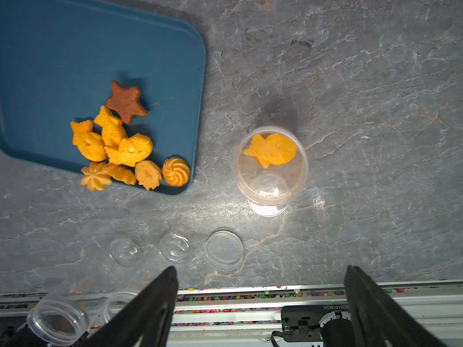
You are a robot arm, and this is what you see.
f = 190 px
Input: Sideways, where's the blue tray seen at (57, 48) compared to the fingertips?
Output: 27.9 centimetres to the left.
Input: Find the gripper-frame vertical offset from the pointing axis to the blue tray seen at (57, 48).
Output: 10.6 centimetres up.
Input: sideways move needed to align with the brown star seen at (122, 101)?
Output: 18.6 centimetres to the left.
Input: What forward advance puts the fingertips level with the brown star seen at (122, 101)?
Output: 20.4 centimetres.
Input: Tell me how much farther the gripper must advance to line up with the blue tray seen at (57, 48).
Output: 23.8 centimetres.
